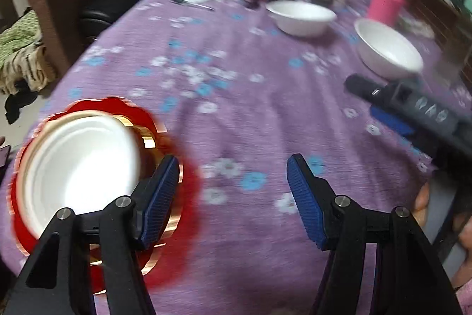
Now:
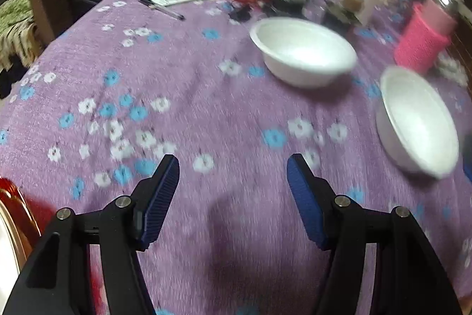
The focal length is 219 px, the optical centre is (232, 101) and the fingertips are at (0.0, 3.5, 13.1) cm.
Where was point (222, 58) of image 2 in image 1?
[250, 27]
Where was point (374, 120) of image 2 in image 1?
[357, 52]
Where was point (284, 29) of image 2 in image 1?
[286, 7]
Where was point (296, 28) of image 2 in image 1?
[294, 6]
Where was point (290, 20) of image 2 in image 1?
[289, 1]
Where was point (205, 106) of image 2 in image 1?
[249, 51]
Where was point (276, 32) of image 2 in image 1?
[281, 9]
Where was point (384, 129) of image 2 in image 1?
[365, 53]
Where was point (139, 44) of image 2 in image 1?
[187, 25]
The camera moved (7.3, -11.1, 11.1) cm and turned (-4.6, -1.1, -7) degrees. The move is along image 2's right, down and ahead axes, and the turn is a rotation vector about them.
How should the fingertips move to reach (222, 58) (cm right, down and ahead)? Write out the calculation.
Same point in image 1: (250, 27)
Lens distortion: too large to triangulate
Depth by eye ≈ 27.9 cm
Right of the camera = (x - centre x) * depth / focal length = (222 - 232) * 27.9 / 219 = -1.3 cm
Down from the camera = (y - centre y) * depth / focal length = (58 - 101) * 27.9 / 219 = -5.5 cm
From the fingertips = (right, down, depth) - fingertips = (-1.3, -5.5, 27.9) - (0.0, 3.5, 13.1) = (-1.3, -9.0, 14.8) cm
Between the fingers? no
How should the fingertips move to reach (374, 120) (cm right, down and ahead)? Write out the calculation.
Same point in image 1: (357, 52)
Lens distortion: too large to triangulate
Depth by eye ≈ 23.4 cm
Right of the camera ≈ 18.0 cm
Down from the camera ≈ 2.4 cm
From the fingertips = (right, down, depth) - fingertips = (18.0, 2.4, 23.4) - (0.0, 3.5, 13.1) = (18.0, -1.1, 10.3) cm
Between the fingers? no
